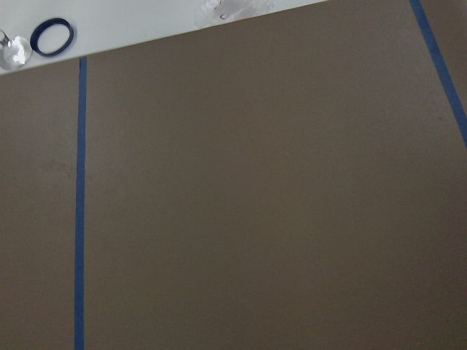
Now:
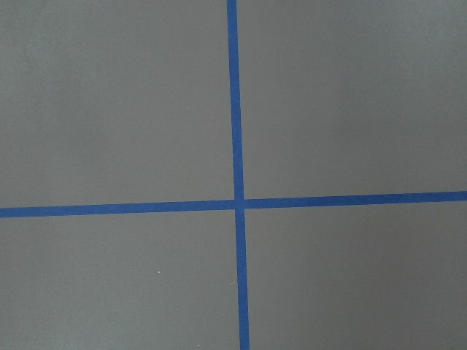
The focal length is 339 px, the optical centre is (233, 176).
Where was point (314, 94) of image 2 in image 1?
[153, 296]
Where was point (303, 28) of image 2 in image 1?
[142, 228]
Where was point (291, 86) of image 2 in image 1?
[130, 289]
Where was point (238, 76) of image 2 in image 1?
[81, 284]
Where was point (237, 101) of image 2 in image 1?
[79, 311]
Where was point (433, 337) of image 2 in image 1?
out of view
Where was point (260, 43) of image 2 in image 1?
[102, 248]
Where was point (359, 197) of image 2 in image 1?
out of view
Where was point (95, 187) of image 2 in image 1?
out of view
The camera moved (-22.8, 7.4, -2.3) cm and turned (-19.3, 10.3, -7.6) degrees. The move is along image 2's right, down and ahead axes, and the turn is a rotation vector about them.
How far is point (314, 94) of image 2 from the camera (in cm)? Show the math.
Same point in image 1: (153, 296)
Lens distortion: small
Without the rotation = (153, 296) rotated by (19.3, -10.3, 7.6) degrees = (83, 165)
Shift in x = 83 - 314 = -231 px
Pixels from centre = 83 - 233 = -150 px
Depth = (focal length · move right - pixels from centre · move ahead) / shift = (339 · (-22.8) - (-150) · (-2.3)) / (-231) = (-7729.2 - 345) / (-231) = -8074.2 / (-231) = 35.0 cm
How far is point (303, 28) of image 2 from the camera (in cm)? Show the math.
Same point in image 1: (142, 228)
Lens distortion: small
Without the rotation = (142, 228) rotated by (19.3, -10.3, 7.6) degrees = (72, 94)
Shift in x = 72 - 303 = -231 px
Pixels from centre = 72 - 233 = -161 px
Depth = (focal length · move right - pixels from centre · move ahead) / shift = (339 · (-22.8) - (-161) · (-2.3)) / (-231) = (-7729.2 - 370.3) / (-231) = -8099.5 / (-231) = 35.1 cm
